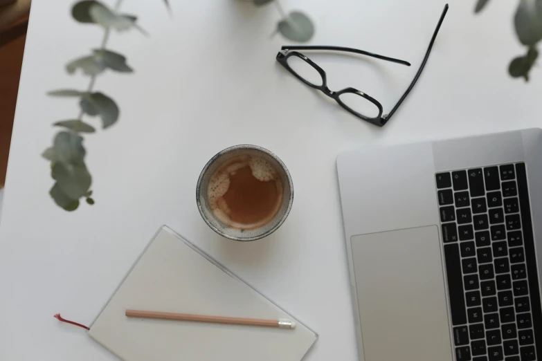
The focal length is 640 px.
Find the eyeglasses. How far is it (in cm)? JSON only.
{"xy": [347, 94], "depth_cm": 69.3}
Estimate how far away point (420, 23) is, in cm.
69.3
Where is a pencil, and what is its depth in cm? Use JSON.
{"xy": [213, 319], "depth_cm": 68.1}
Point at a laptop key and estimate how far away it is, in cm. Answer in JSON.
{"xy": [455, 284], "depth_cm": 67.8}
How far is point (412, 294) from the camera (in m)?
0.679
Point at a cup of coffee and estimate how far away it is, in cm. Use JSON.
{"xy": [244, 193], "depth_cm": 67.6}
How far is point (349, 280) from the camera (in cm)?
68.5
